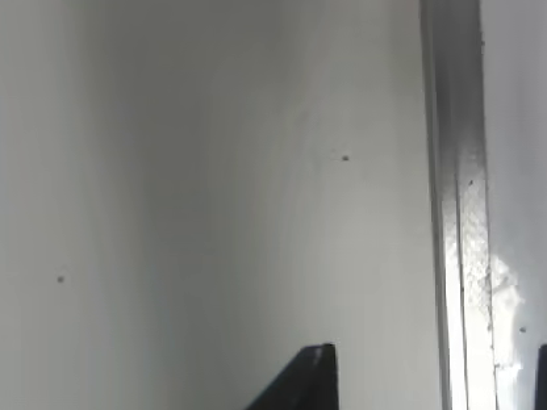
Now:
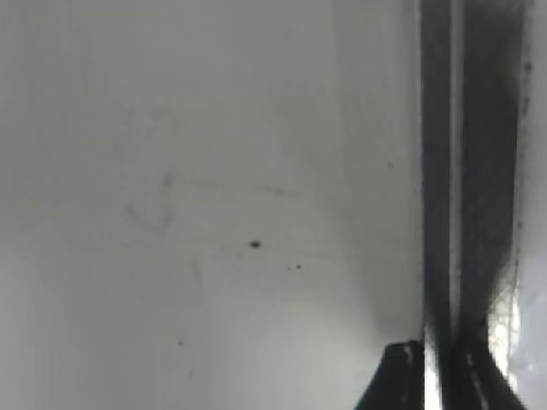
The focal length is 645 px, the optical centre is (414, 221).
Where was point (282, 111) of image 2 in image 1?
[350, 77]
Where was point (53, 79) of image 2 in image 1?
[245, 66]
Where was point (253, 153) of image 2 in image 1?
[336, 98]
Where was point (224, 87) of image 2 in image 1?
[324, 67]
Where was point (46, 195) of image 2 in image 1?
[235, 125]
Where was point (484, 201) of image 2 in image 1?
[448, 114]
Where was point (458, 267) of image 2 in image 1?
[438, 151]
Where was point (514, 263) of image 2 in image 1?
[465, 146]
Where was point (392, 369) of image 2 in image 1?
on the gripper
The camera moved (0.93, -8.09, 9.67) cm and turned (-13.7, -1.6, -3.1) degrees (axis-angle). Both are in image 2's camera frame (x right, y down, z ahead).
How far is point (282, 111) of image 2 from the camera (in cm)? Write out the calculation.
Same point in image 1: (350, 77)
Lens distortion: small
Corrected for the turn = (350, 77) rotated by (13.7, 1.6, 3.1) degrees = (376, -100)
Parallax in y = -100 − 111 = -211 px
Pixels from centre = -100 − 221 = -321 px
Depth = (focal length × move down − pixels from centre × move ahead) ÷ parallax = (645 × (-8.09) − (-321) × 9.67) ÷ (-211) = (-5218.05 − (-3104.07)) ÷ (-211) = -2113.98 ÷ (-211) = 10.0 cm
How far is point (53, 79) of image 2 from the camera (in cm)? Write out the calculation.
Same point in image 1: (245, 66)
Lens distortion: small
Corrected for the turn = (245, 66) rotated by (13.7, 1.6, 3.1) degrees = (263, -118)
Parallax in x = 263 − 53 = 210 px
Pixels from centre = 263 − 414 = -151 px
Depth = (focal length × move right − pixels from centre × move ahead) ÷ parallax = (645 × 0.93 − (-151) × 9.67) ÷ 210 = (599.85 − (-1460.17)) ÷ 210 = 2060.02 ÷ 210 = 9.8 cm
